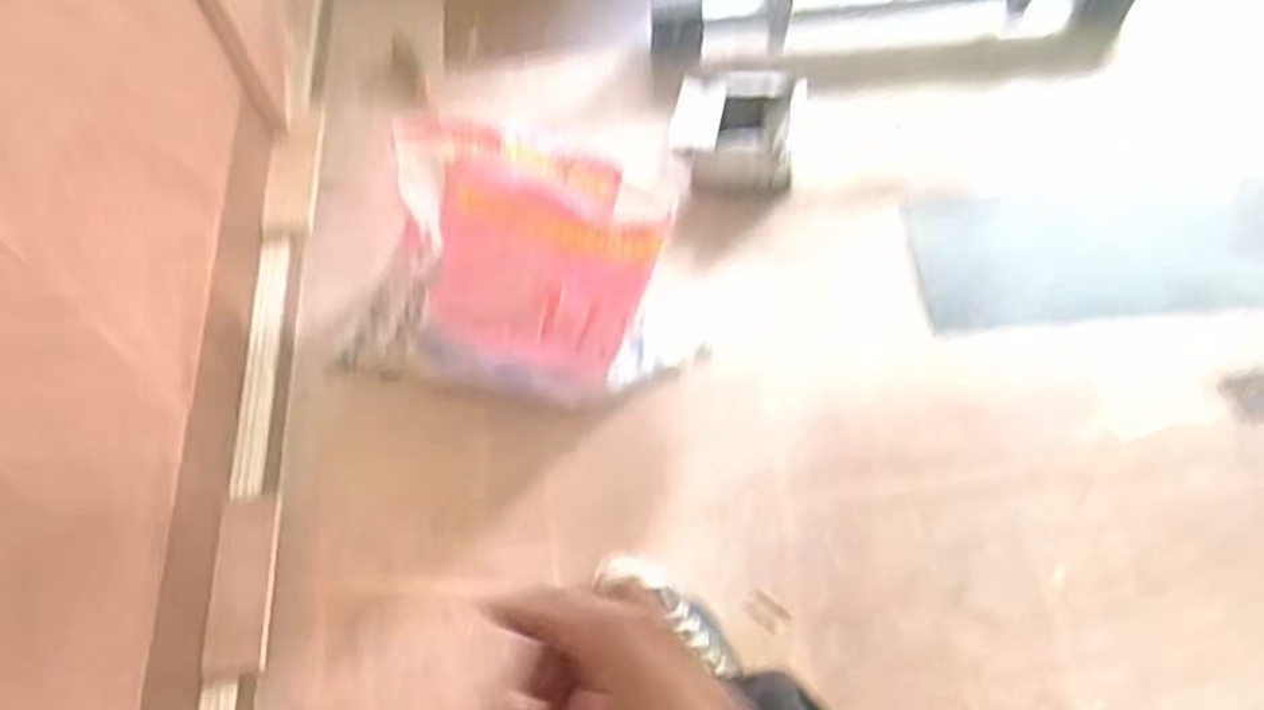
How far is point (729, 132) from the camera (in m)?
1.170
